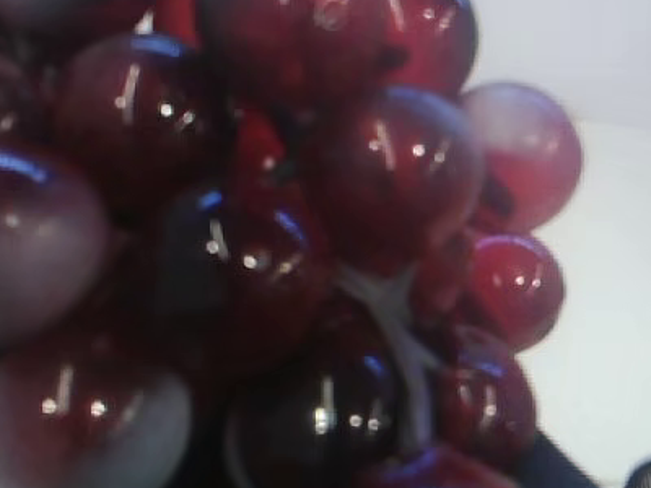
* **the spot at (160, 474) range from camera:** 8.0 cm.
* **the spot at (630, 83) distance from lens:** 97.9 cm.
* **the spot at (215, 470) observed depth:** 8.6 cm.
